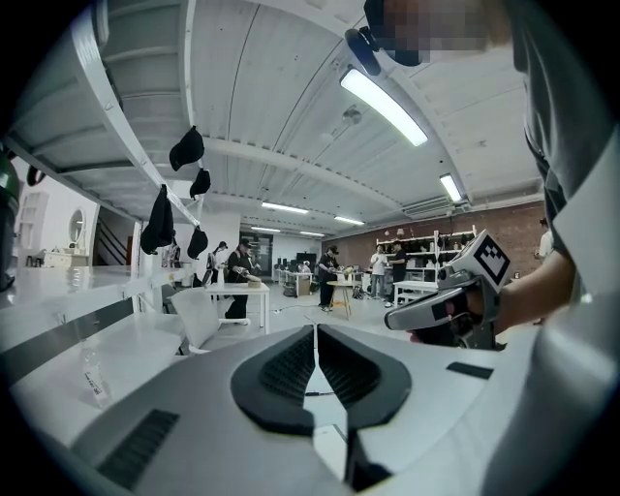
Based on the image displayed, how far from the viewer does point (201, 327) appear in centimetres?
81.1

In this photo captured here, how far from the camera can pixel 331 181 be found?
271.4cm

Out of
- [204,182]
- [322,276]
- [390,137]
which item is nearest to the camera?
[204,182]

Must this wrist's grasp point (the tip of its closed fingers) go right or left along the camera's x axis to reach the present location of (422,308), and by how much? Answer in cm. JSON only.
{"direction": "right", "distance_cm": 12.4}

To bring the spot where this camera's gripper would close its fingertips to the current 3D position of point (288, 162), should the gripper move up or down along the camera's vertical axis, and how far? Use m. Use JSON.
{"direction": "up", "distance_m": 1.546}

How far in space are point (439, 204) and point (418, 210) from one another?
600 millimetres

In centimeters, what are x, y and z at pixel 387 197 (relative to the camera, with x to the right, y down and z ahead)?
(197.8, -142.9, 353.6)

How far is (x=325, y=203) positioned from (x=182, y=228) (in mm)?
4543

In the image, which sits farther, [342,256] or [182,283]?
[342,256]

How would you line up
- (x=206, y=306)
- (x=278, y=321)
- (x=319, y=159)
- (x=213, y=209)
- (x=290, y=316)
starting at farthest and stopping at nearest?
(x=213, y=209)
(x=290, y=316)
(x=278, y=321)
(x=319, y=159)
(x=206, y=306)

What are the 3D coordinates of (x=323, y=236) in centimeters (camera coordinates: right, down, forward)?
(37.8, -51.4, 551.7)

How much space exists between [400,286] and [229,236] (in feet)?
16.605

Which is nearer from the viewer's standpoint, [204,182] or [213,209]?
[204,182]

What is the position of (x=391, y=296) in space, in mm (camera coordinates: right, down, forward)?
(2244, 1334, 3762)

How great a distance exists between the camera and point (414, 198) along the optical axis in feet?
10.922

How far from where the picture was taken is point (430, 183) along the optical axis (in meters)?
2.543

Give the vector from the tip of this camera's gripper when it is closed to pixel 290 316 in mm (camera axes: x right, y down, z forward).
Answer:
(-490, 1330, 2761)

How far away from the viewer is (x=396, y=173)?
2.488 m

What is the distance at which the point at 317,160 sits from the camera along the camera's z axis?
2360mm

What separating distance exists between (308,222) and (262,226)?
1639mm

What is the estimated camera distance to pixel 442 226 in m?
3.289

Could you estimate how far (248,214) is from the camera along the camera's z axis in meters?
4.881

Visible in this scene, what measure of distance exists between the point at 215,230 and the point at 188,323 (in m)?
4.498

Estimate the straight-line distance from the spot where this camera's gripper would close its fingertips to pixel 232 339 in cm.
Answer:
136.9

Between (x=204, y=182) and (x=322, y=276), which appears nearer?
(x=204, y=182)

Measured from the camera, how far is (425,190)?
2.846m

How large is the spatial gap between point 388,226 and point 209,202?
587.4 cm
